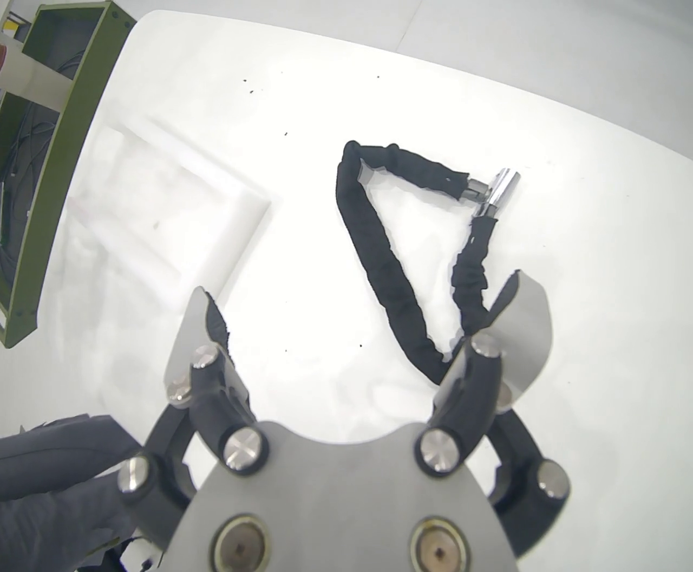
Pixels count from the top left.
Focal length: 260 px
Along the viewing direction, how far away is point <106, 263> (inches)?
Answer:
Estimated at 14.6 in.
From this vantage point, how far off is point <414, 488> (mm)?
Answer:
Somewhere near 51 mm.
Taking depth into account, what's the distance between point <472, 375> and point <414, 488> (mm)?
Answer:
approx 31 mm
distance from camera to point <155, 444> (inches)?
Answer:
2.8 in.
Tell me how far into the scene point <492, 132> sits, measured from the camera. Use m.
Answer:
Approximately 0.235 m.
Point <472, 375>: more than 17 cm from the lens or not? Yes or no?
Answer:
No
